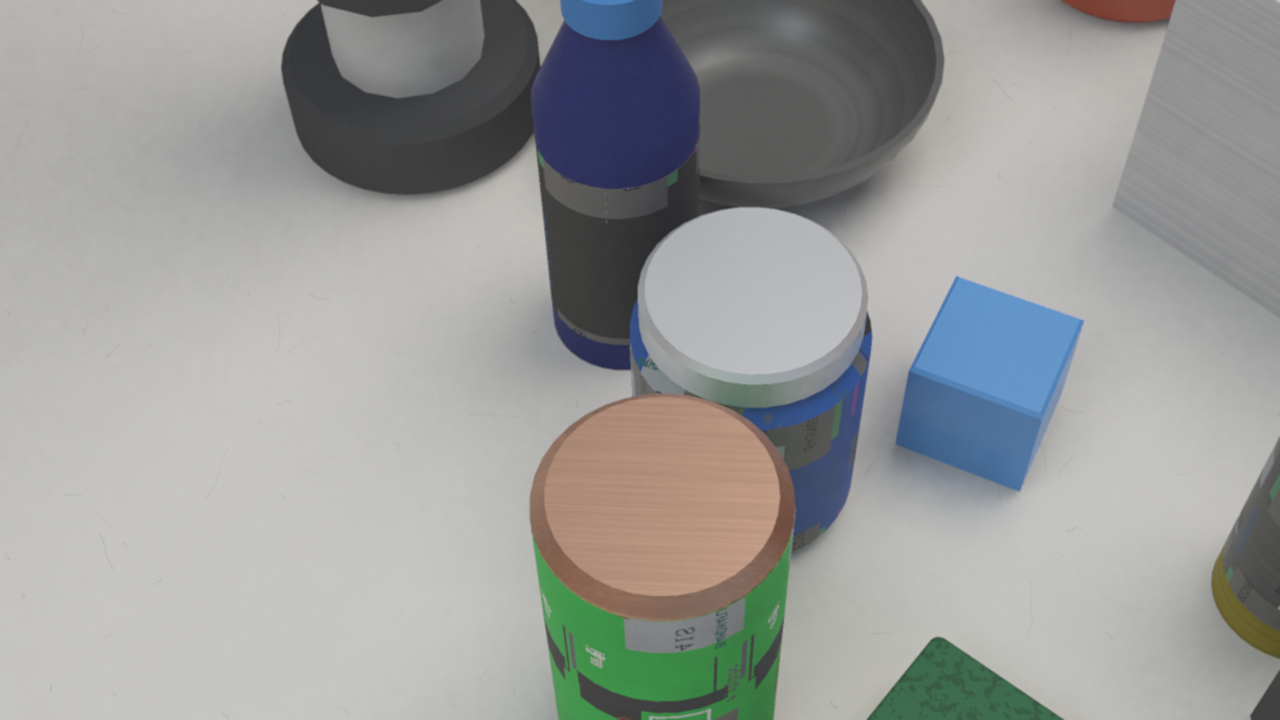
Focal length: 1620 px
(1) what depth is the block at (987,382) at
1. 9.8 inches
2. 4.7 inches
3. 20.2 inches
4. 41.6 inches
Solution: 3.
(2) Camera distance of the can at (663,562)?
1. 29.8 inches
2. 15.2 inches
Solution: 2.
(3) Estimate how far from the lens the spot at (578,654) is.
1. 16.3 inches
2. 41.1 inches
3. 25.9 inches
Solution: 1.
(4) dist the bowl at (804,92) to the jar at (763,341)?
1. 8.8 inches
2. 15.9 inches
Solution: 1.
(5) Say the depth of the bowl at (804,92).
1. 25.7 inches
2. 144.2 inches
3. 81.1 inches
4. 45.6 inches
Solution: 1.
(6) From the camera, how far is the jar at (763,341)?
1. 17.9 inches
2. 11.8 inches
Solution: 1.
(7) please estimate depth for the spot at (126,165)
1. 40.1 inches
2. 63.6 inches
3. 25.2 inches
Solution: 3.
(8) Which is farther from the spot the photo was taken from, the spot at (751,469) or the spot at (235,228)?
1. the spot at (235,228)
2. the spot at (751,469)
Solution: 1.
